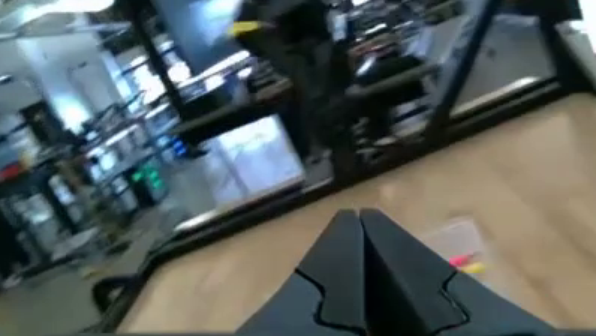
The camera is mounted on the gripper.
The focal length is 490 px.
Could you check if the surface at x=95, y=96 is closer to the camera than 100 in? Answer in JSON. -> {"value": false}
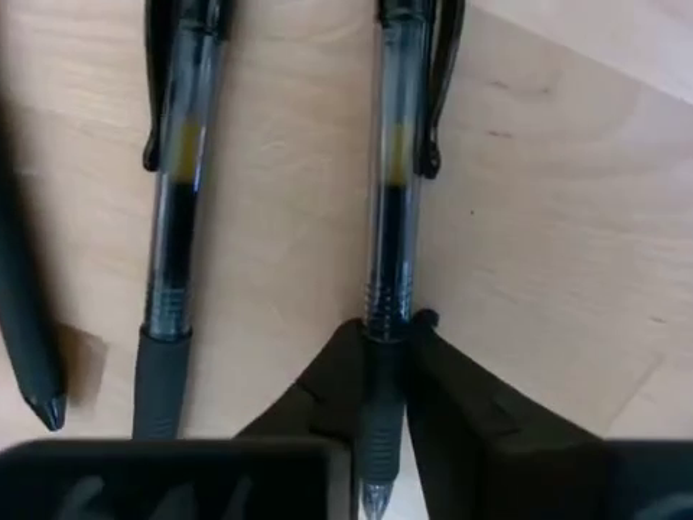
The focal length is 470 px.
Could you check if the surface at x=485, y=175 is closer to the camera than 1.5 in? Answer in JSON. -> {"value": false}
